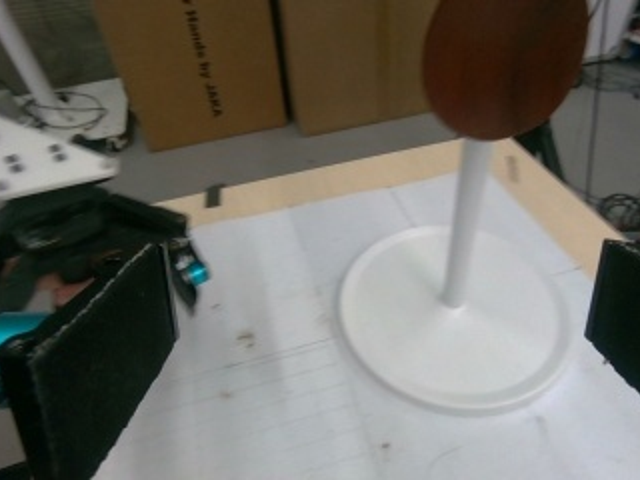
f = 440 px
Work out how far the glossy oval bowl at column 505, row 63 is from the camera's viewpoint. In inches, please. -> 8.7 inches.
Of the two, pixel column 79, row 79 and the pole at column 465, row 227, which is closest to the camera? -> The pole at column 465, row 227.
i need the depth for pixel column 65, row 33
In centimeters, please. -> 245.7 centimeters.
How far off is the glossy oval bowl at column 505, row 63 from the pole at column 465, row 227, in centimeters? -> 14.3 centimeters.
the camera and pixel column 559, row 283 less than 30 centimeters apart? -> No.
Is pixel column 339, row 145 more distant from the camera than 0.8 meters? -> Yes.
